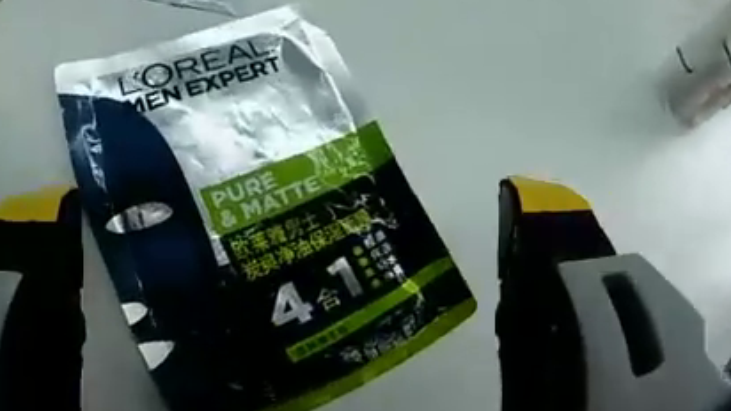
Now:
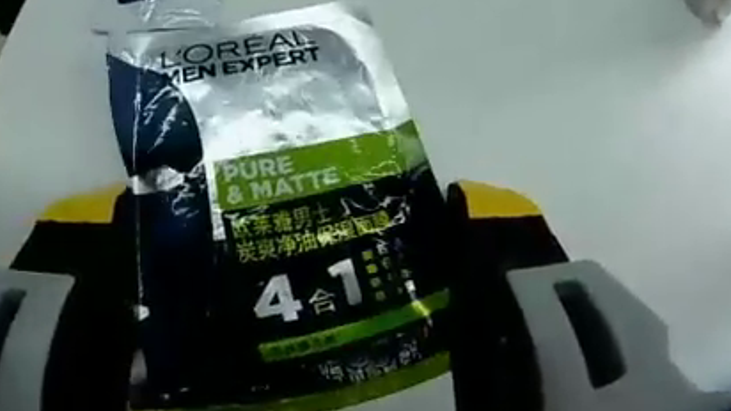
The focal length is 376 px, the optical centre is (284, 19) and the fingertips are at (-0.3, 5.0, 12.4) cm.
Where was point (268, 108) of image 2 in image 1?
[241, 127]
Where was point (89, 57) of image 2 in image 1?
[106, 16]
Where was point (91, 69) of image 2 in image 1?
[105, 29]
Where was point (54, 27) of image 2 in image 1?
out of view
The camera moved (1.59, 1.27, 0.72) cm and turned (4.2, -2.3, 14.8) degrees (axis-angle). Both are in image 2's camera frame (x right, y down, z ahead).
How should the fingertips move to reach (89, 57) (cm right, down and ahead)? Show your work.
Same point in image 1: (106, 16)
Lens distortion: too large to triangulate
Depth ≈ 15.7 cm
Right of the camera ≈ -9.1 cm
Down from the camera ≈ 1.8 cm
From the fingertips = (right, down, depth) − fingertips = (-9.1, 1.8, 15.7) − (-0.3, 5.0, 12.4) = (-8.8, -3.2, 3.3) cm
Is that point where the fingertips would close? no
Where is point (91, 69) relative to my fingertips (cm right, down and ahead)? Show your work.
Same point in image 1: (105, 29)
Lens distortion: too large to triangulate
Depth ≈ 15.2 cm
Right of the camera ≈ -8.7 cm
Down from the camera ≈ 2.3 cm
From the fingertips = (right, down, depth) − fingertips = (-8.7, 2.3, 15.2) − (-0.3, 5.0, 12.4) = (-8.4, -2.7, 2.8) cm
Is that point where the fingertips would close? no
